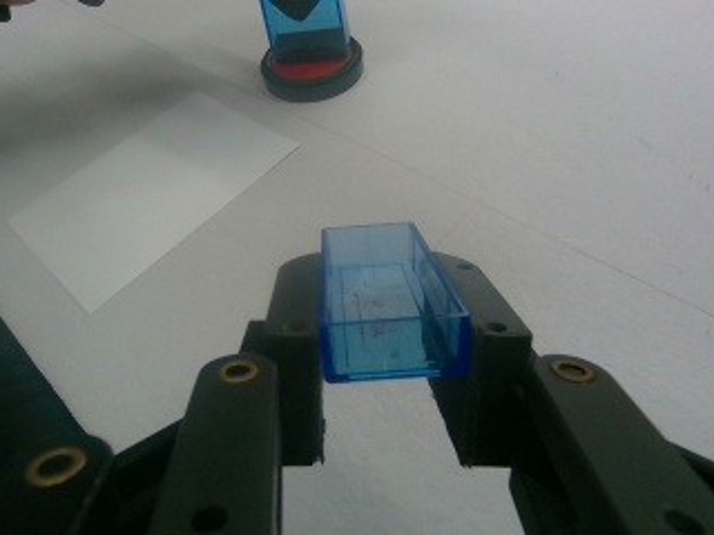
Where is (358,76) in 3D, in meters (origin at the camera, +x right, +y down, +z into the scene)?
(0.000, -0.125, 0.317)

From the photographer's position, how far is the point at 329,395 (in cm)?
19.5

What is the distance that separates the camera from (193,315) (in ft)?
0.736

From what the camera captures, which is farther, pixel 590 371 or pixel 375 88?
pixel 375 88

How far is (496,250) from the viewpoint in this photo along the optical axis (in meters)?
0.230

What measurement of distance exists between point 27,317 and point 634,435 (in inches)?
10.32

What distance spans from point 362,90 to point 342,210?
0.105 metres

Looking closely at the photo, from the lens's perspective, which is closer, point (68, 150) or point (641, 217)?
point (641, 217)

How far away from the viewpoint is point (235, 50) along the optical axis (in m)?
0.362

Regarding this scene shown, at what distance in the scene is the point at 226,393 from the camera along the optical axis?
66 millimetres

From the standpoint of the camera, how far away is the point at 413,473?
6.90 inches

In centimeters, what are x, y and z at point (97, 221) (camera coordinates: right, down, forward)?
(-14.8, -2.6, 26.7)

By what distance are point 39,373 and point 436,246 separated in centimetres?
19.6

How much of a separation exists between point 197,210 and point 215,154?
4.6cm

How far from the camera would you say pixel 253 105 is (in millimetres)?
316

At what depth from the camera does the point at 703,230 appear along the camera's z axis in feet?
0.740

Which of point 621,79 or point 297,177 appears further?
point 621,79
